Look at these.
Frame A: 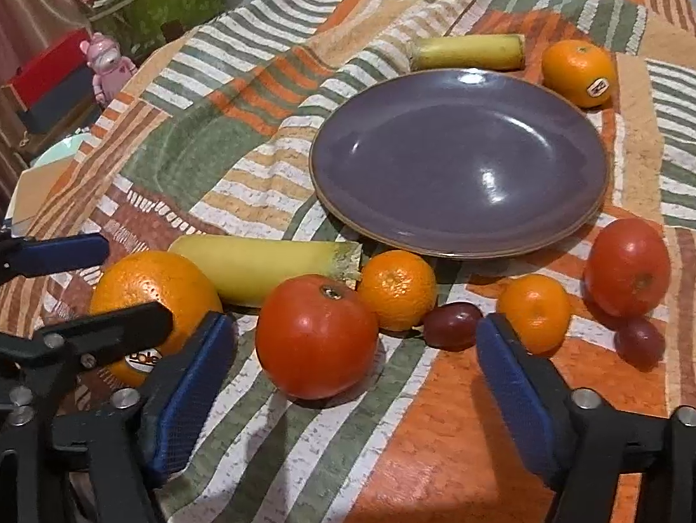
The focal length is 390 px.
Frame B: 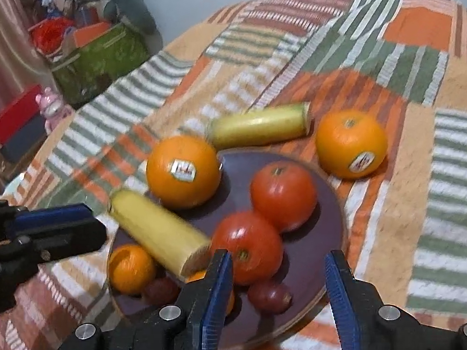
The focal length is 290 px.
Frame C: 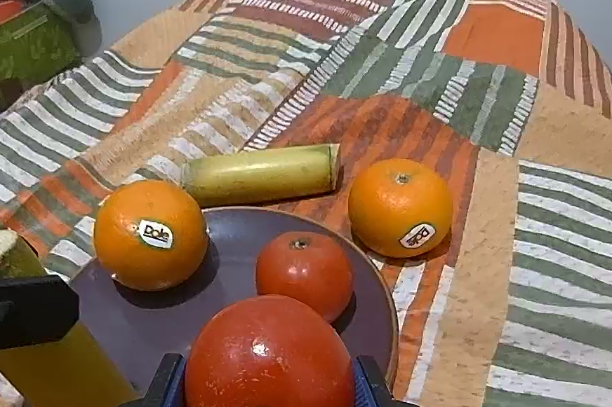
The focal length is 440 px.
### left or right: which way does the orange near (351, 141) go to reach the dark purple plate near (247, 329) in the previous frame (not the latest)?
left

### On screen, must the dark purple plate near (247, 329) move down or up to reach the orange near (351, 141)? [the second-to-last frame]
up

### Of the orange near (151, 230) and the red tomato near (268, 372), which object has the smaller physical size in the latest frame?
the red tomato

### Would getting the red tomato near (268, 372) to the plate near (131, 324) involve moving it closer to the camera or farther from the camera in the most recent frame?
farther

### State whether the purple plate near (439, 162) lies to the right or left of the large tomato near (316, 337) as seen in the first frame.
right

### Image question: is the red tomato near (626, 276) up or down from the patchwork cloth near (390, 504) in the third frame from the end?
up

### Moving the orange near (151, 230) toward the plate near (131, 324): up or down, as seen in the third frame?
down

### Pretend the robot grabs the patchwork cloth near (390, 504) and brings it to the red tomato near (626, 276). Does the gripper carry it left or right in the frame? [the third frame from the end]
right

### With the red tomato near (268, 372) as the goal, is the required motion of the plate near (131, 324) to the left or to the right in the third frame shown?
right

